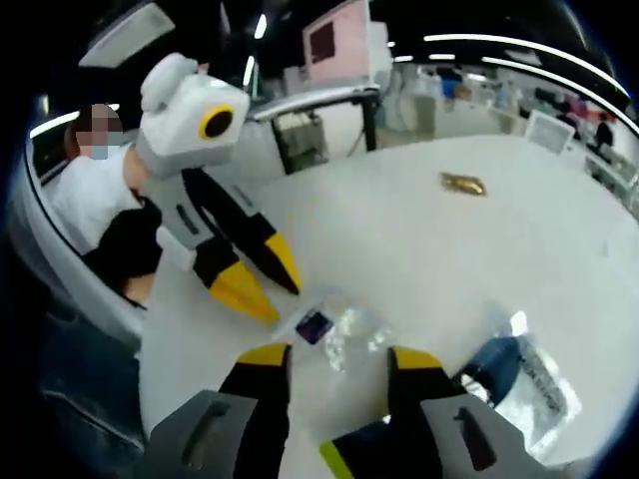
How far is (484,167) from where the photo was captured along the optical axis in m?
0.293

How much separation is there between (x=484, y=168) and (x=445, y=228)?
0.223 meters

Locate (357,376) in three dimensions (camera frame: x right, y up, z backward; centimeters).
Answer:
(1.5, -7.6, -11.0)

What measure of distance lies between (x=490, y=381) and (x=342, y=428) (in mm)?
92

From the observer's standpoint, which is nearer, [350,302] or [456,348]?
[456,348]

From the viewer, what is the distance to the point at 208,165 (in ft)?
0.457

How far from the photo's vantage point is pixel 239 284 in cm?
12.0

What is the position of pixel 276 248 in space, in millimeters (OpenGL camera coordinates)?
(-43, 0, -157)

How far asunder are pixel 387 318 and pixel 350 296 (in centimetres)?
3.3

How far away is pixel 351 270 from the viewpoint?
0.567ft

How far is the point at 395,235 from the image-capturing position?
19.7cm

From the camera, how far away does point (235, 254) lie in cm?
12.3

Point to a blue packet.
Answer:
(519, 374)

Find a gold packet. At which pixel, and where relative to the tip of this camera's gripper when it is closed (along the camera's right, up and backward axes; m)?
[462,183], offset (0.173, 0.149, -0.123)

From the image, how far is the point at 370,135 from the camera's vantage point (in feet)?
1.849

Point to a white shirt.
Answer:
[85,195]

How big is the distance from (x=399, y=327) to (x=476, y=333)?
0.056 m

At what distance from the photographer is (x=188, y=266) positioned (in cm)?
10.9

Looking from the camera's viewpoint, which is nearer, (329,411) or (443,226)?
(329,411)

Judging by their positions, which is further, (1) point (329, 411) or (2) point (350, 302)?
(2) point (350, 302)
